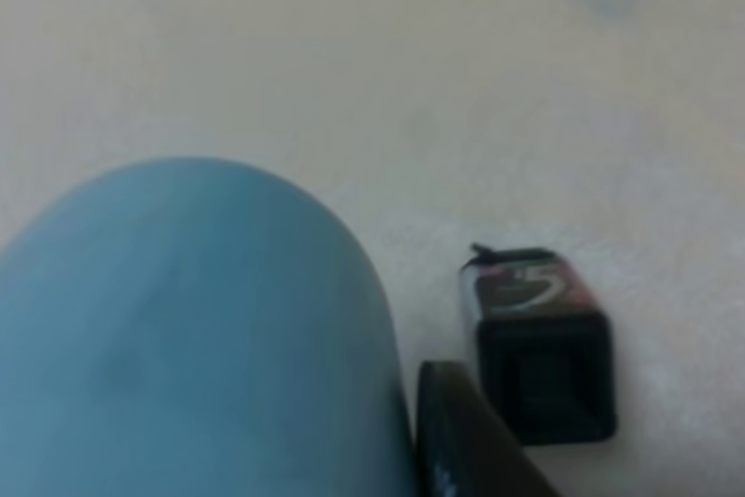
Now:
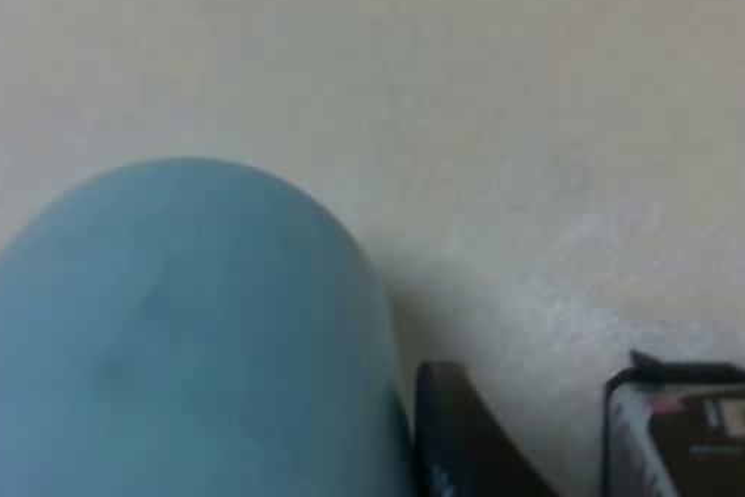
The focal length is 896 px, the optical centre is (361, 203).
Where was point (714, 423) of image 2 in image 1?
[518, 277]
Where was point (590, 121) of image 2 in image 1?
[432, 92]
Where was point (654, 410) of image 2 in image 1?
[480, 275]
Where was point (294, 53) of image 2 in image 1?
[233, 61]
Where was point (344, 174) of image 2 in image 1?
[273, 140]
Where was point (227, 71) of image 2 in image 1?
[190, 76]
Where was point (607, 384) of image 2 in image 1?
[460, 269]
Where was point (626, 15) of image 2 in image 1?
[447, 21]
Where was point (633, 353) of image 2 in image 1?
[474, 246]
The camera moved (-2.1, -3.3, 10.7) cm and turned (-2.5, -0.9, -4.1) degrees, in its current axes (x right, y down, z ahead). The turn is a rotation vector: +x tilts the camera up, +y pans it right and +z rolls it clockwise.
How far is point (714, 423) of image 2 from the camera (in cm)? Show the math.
Same point in image 1: (518, 277)
Lens distortion: small
Corrected for the turn = (518, 277) rotated by (2.5, 0.9, 4.1) degrees = (528, 249)
Disparity in x = 528 - 714 = -186 px
Pixels from centre = 528 - 361 = 167 px
Depth = (focal length * move right - pixels from centre * move ahead) / disparity = (896 * (-2.1) - 167 * 10.7) / (-186) = (-1881.6 - 1786.9) / (-186) = -3668.5 / (-186) = 19.7 cm
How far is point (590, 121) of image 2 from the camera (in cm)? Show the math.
Same point in image 1: (432, 92)
Lens distortion: small
Corrected for the turn = (432, 92) rotated by (2.5, 0.9, 4.1) degrees = (456, 58)
Disparity in x = 456 - 590 = -134 px
Pixels from centre = 456 - 361 = 95 px
Depth = (focal length * move right - pixels from centre * move ahead) / disparity = (896 * (-2.1) - 95 * 10.7) / (-134) = (-1881.6 - 1016.5) / (-134) = -2898.1 / (-134) = 21.6 cm
